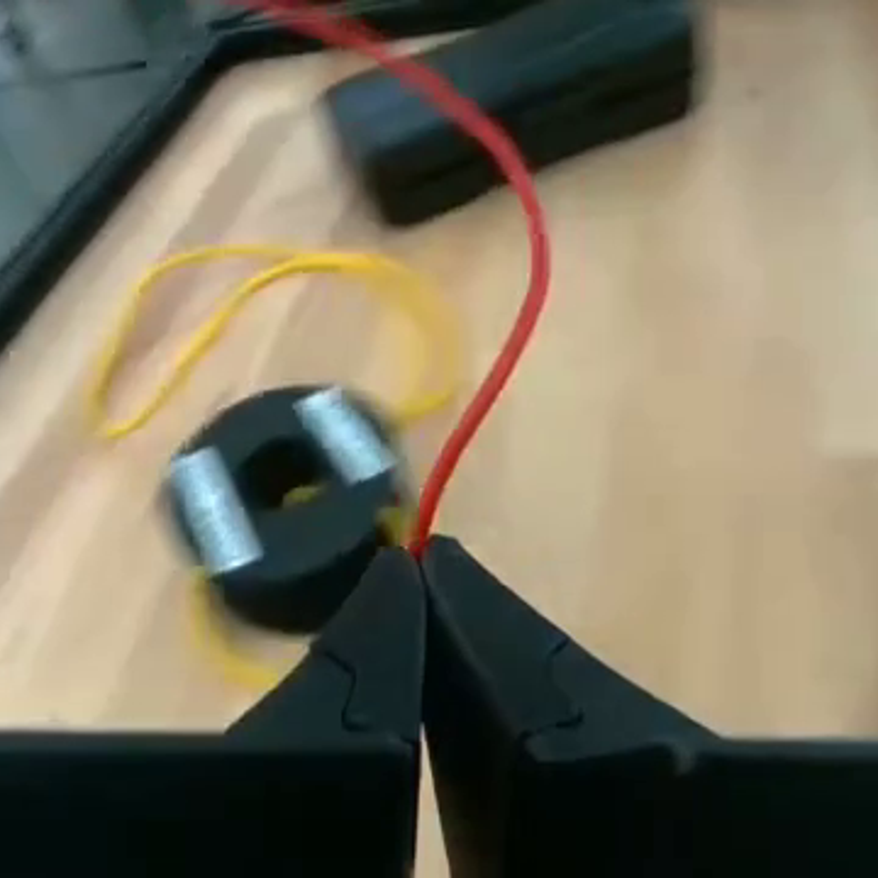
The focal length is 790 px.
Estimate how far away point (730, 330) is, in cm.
25.9
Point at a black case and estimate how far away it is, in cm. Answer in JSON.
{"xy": [576, 71], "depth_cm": 32.3}
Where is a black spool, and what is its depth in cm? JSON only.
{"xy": [284, 474], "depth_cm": 23.0}
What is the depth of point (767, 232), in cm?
28.5
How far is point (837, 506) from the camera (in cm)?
20.8
